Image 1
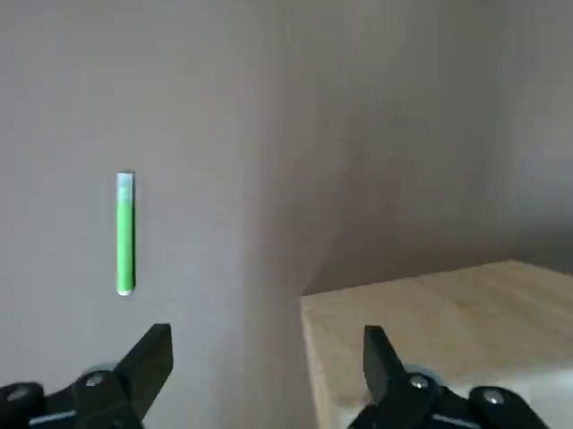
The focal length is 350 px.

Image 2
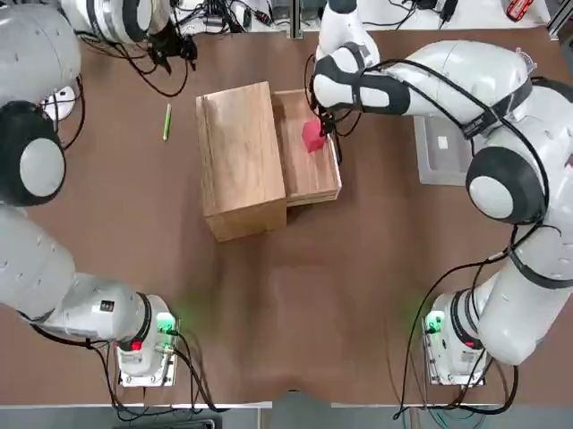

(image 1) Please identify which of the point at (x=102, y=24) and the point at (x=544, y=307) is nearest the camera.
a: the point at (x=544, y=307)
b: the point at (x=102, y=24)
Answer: a
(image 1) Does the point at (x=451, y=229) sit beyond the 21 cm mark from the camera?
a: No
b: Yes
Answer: b
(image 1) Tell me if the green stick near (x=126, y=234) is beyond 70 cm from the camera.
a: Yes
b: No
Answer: b
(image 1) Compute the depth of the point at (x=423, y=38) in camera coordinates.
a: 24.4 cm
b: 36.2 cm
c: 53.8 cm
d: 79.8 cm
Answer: b
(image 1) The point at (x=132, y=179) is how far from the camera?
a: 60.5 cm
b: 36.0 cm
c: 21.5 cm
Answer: b
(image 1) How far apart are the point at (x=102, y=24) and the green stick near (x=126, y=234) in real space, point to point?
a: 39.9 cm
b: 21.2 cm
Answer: b
